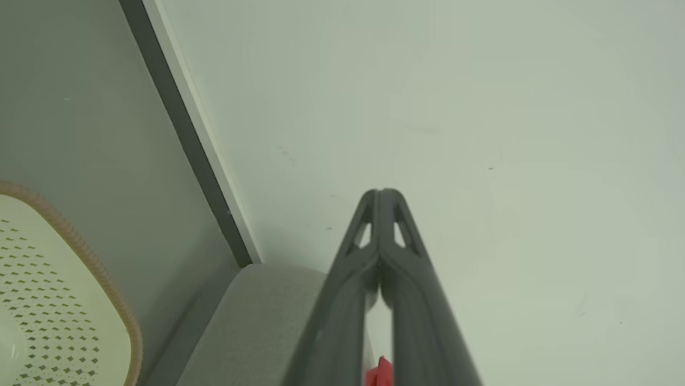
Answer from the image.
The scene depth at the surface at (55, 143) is 49 centimeters.
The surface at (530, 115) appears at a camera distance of 49 centimeters.
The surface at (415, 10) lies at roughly 48 centimeters from the camera.
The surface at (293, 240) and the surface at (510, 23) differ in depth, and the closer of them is the surface at (510, 23).
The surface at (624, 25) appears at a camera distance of 39 centimeters.
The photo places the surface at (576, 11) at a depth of 40 centimeters.
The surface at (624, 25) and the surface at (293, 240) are 67 centimeters apart.
